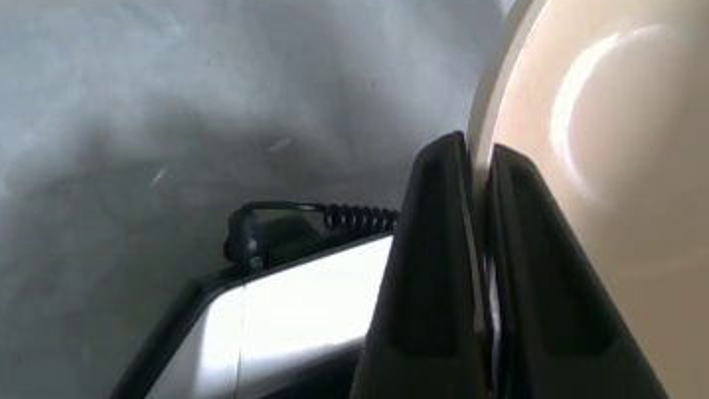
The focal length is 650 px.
Quick one: point [220, 56] or point [593, 46], which is farther out from the camera?
point [220, 56]
Quick one: point [368, 18] or point [680, 305], which is farther out from the camera?
point [368, 18]
What's the range from the camera to point [322, 188], in cm?
76.8 cm
Estimate the camera's range to point [208, 170]. In cm, please.
71.1 cm
What's the camera's distance to point [277, 74], in cm?
73.1 cm
Quick check: how far is point [208, 170] from point [593, 46], in cm?
59.1 cm
